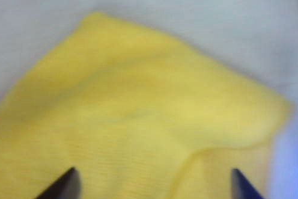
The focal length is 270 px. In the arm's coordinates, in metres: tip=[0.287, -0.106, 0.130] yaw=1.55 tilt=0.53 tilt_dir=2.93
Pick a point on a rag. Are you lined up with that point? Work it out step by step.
Rag: pixel (151, 105)
Going straight down, the gripper lands at: (151, 117)
Gap right in the picture ~ 0.000 m
Gap up in the picture ~ 0.009 m
Picture right, in the arm's axes = (cos(yaw), sin(yaw)) = (cos(1.55), sin(1.55)) = (0.021, 1.000)
Picture up, in the arm's axes = (-sin(yaw), cos(yaw)) = (-1.000, 0.021)
Move = gap right * picture right + gap up * picture up = 0.000 * (0.021, 1.000) + 0.009 * (-1.000, 0.021) = (-0.009, 0.000) m
Goal = tip + move = (0.287, -0.106) + (-0.009, 0.000) = (0.278, -0.106) m
Distance to move = sqrt((-0.009)**2 + 0.000**2) = 0.009 m
Lined up (within 0.02 m)? 0.009 < 0.02, so yes
